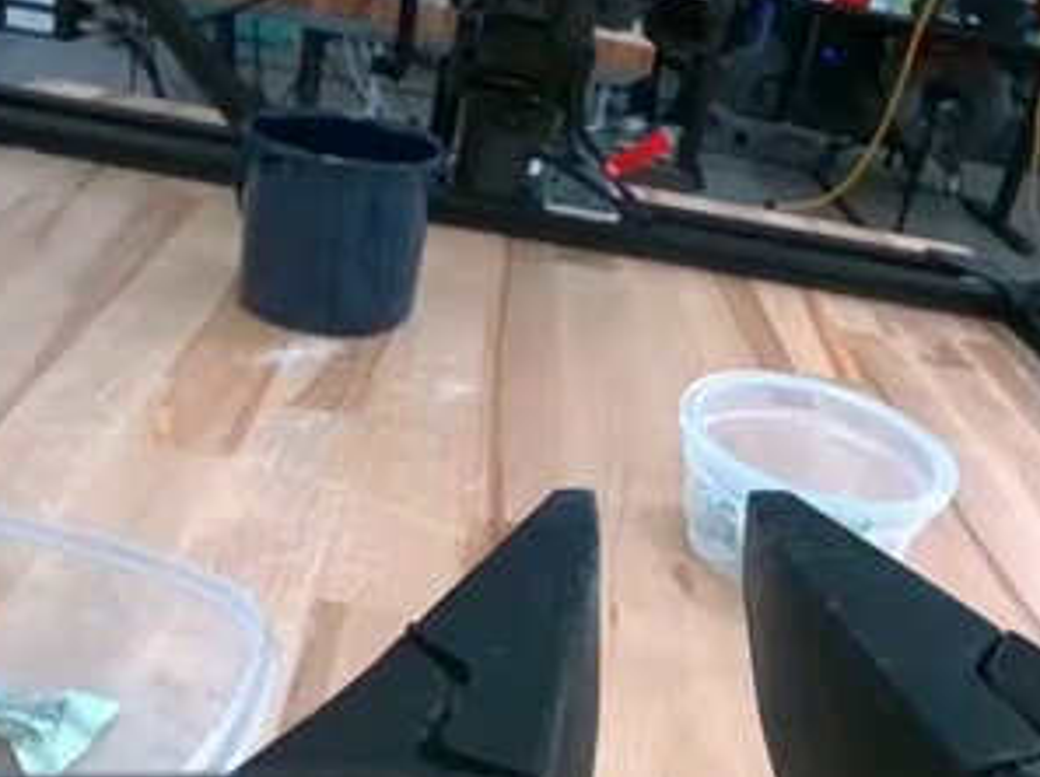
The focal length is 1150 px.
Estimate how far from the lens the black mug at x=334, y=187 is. 20.3 in
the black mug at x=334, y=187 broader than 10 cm no
